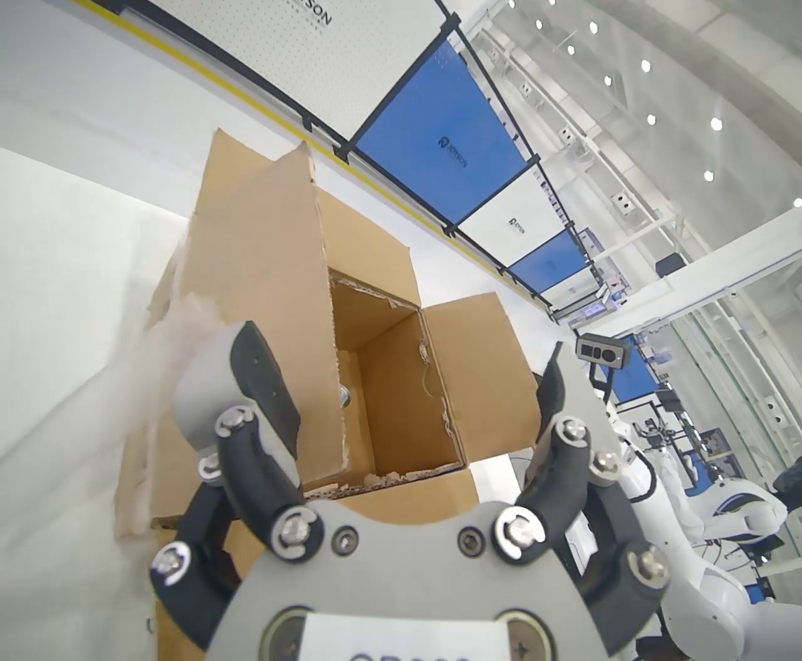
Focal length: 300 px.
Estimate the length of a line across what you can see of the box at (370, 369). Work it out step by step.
Actual span ≈ 37.8 cm
Edges: (189, 225), (482, 458)
Span in pixels = √((482 - 189)² + (458 - 225)²) = 374 px
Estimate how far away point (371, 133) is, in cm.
226.0
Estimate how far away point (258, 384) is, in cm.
9.3
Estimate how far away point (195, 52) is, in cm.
156.3
